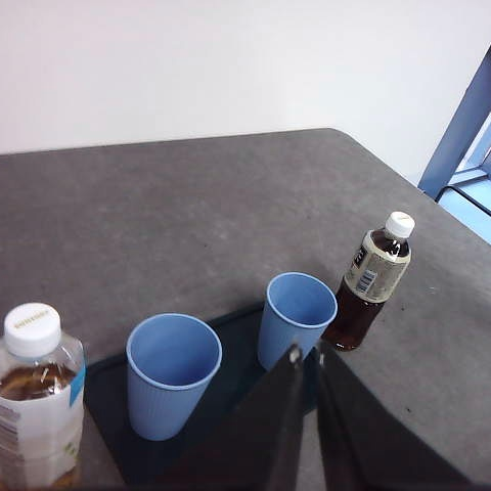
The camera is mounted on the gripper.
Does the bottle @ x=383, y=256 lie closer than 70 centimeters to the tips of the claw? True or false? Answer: true
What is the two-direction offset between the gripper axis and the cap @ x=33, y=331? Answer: left: 16.7 centimeters, then down: 7.5 centimeters
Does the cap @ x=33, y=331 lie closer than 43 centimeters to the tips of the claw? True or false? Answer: true
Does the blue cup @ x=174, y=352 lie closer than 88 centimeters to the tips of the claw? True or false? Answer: true
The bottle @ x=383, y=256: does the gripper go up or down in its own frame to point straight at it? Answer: down
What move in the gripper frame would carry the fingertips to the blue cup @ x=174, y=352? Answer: left: 13.8 centimeters, then down: 19.3 centimeters, then forward: 29.5 centimeters
